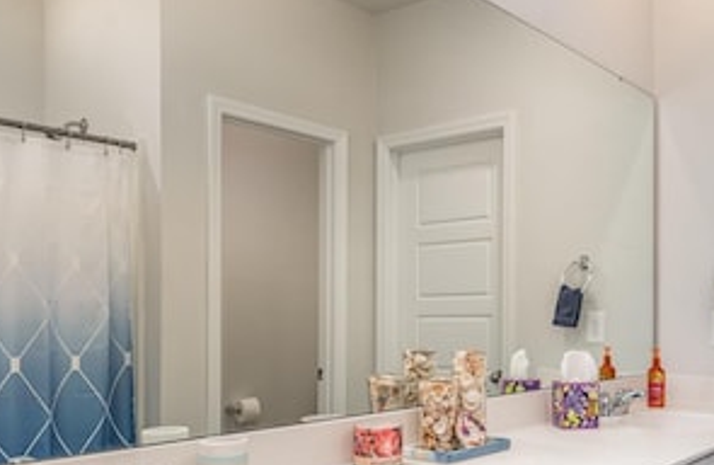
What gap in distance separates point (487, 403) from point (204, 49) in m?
1.12

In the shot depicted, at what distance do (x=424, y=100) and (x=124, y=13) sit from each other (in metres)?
0.75

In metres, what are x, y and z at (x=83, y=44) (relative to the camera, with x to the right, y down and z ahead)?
(-0.43, -0.30, 1.35)

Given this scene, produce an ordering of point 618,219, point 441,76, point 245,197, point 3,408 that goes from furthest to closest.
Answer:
point 618,219
point 441,76
point 245,197
point 3,408

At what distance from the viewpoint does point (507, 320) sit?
6.82ft

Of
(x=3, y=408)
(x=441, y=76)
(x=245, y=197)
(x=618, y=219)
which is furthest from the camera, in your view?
(x=618, y=219)

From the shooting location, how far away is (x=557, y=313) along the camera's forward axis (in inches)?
88.5

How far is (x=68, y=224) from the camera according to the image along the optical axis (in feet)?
4.35

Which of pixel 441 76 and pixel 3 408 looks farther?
pixel 441 76

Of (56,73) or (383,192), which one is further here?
(383,192)

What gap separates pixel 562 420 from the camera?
6.68ft

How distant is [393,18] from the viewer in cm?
185

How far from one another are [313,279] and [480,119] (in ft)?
2.33

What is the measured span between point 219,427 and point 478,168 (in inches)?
39.4

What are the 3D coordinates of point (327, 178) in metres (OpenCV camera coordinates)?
(-0.05, -0.12, 1.72)

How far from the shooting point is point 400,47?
6.12 ft

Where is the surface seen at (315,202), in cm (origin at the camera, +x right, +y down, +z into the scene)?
(-8, -6, 169)

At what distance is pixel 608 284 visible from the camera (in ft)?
7.93

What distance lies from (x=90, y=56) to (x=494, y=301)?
1.17m

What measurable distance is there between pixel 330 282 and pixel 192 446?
0.49 metres

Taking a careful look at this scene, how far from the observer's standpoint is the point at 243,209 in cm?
155

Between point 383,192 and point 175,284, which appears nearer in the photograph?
point 175,284

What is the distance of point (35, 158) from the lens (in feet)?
4.23
